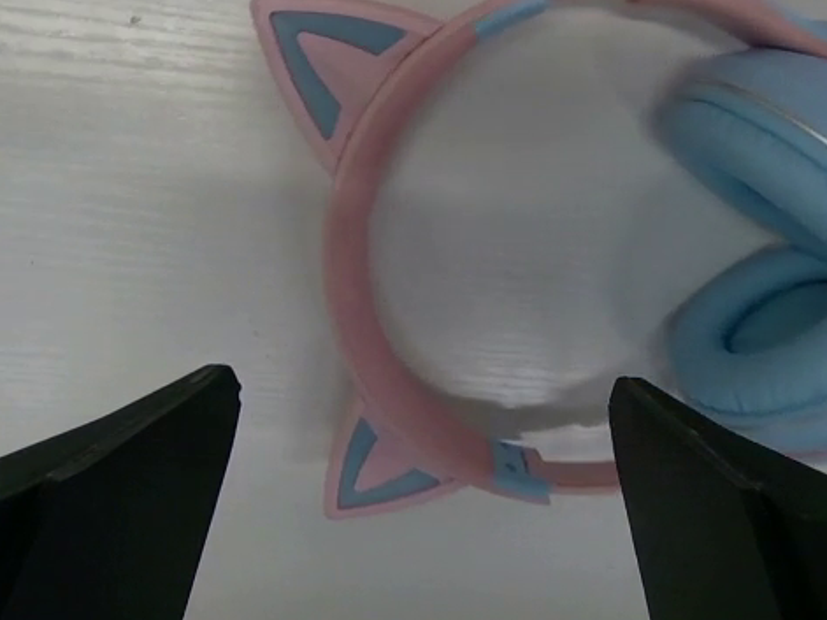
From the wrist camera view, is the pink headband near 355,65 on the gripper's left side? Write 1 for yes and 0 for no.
1
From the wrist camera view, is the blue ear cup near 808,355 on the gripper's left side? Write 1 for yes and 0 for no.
0
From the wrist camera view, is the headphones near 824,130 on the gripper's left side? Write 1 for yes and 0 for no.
0
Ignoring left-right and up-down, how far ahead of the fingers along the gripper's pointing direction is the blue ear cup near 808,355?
4.6 cm
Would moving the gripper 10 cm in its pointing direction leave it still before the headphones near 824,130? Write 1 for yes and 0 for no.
0
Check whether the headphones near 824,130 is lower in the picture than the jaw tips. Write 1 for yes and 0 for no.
0
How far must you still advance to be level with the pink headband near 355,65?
9.6 cm
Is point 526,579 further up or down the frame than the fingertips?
down
